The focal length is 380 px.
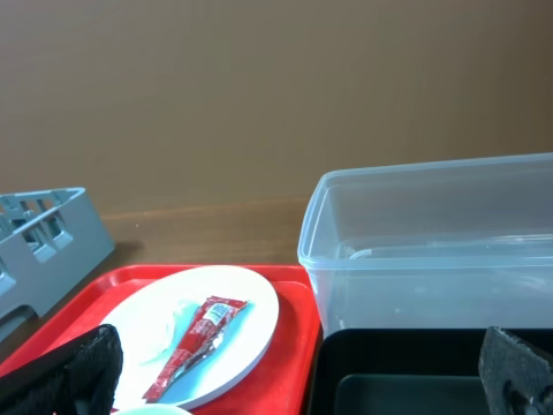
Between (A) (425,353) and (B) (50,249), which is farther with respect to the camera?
(B) (50,249)

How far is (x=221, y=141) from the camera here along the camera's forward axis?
63.0cm

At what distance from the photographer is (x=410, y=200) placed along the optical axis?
429mm

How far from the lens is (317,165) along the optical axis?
619 millimetres

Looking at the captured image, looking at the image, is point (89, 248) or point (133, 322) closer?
point (133, 322)

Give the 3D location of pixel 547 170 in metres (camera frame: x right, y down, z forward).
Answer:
(0.282, -0.039, 0.368)

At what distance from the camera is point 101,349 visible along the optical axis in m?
0.089

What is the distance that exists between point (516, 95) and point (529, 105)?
0.025 meters

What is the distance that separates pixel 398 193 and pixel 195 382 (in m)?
0.288

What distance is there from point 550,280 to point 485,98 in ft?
1.202

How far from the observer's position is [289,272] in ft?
1.397

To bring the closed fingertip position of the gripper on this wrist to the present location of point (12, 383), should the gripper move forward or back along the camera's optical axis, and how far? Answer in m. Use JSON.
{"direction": "back", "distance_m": 0.029}

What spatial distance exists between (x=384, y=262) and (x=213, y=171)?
0.437 metres

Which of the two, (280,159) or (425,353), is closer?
(425,353)

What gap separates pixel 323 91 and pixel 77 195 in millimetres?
383

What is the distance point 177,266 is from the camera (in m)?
0.475

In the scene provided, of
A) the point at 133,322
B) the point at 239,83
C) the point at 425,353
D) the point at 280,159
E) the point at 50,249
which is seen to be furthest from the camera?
the point at 280,159

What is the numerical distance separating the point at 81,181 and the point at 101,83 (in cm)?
19.8

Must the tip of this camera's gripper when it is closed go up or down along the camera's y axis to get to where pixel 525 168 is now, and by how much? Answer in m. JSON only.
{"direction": "up", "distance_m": 0.075}

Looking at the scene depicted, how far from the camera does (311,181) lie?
0.634 meters

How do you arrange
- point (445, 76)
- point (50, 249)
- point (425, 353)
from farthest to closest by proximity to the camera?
1. point (445, 76)
2. point (50, 249)
3. point (425, 353)

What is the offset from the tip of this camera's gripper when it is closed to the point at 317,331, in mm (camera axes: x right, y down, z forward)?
(31, 77, 241)

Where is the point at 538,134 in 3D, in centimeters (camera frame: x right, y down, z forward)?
(39.3, -11.0, 53.2)

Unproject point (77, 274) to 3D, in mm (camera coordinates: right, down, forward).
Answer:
(-266, 91, 518)

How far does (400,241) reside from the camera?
44.9cm

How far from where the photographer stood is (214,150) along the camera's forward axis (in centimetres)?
64.0

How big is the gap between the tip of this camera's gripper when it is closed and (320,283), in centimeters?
20.4
